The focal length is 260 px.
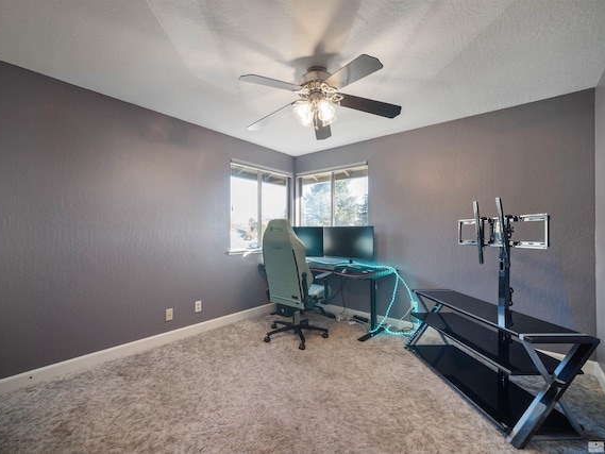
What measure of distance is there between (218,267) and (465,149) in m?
3.08

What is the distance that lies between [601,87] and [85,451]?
13.8ft

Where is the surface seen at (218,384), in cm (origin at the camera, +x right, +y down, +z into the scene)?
(-65, 121, 197)

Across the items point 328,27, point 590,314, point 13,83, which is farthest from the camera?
point 590,314

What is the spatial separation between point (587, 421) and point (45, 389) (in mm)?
3652

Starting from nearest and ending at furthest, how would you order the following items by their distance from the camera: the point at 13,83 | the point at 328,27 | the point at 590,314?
the point at 328,27, the point at 13,83, the point at 590,314

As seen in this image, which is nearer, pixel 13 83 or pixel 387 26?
pixel 387 26

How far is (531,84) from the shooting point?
2194 millimetres

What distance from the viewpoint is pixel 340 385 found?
1997 mm

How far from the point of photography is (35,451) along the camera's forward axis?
1.33 meters

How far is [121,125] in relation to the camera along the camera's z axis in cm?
236

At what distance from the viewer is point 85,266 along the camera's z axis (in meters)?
2.15

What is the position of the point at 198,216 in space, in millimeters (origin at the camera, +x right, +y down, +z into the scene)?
(-1219, -122, 2961)

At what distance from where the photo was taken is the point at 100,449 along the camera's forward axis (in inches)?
53.6

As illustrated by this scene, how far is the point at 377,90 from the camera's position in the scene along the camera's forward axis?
87.9 inches

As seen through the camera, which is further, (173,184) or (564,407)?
(173,184)

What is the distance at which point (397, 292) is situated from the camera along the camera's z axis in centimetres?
323

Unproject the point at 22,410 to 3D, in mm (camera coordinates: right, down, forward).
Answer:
(-1826, 1200, 1607)

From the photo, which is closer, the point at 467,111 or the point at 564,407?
the point at 564,407

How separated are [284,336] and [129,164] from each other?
7.76ft

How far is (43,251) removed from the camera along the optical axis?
1.94m

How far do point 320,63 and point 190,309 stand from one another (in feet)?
8.86

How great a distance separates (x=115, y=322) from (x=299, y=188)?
117 inches
